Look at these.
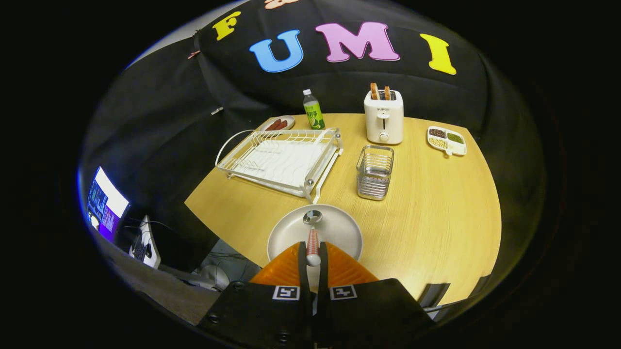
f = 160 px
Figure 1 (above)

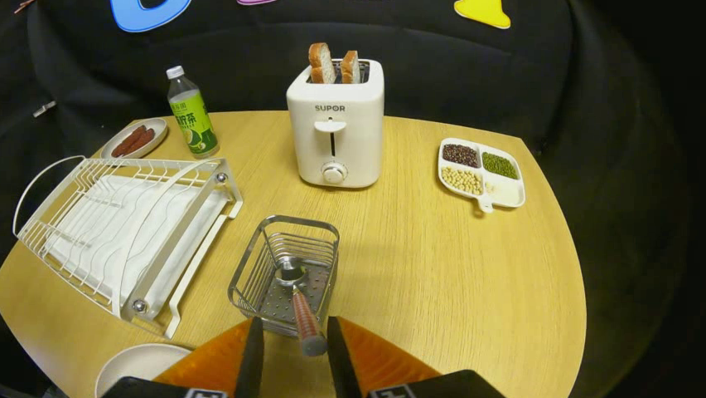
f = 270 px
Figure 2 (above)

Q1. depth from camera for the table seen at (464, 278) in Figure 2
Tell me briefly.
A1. Close to 28.5 cm.

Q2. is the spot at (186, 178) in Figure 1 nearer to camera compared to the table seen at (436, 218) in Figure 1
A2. No.

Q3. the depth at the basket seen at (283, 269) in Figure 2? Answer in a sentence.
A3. It's about 26.6 cm away.

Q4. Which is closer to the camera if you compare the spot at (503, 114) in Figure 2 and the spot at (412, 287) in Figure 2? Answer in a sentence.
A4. The spot at (412, 287) in Figure 2 is in front.

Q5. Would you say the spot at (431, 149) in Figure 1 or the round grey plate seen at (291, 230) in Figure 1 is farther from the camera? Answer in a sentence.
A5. I'd go with the spot at (431, 149) in Figure 1.

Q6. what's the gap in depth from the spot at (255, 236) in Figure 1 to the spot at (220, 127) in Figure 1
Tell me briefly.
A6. 58.9 cm farther.

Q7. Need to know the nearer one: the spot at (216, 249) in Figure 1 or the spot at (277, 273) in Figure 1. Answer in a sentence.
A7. The nearer one is the spot at (277, 273) in Figure 1.

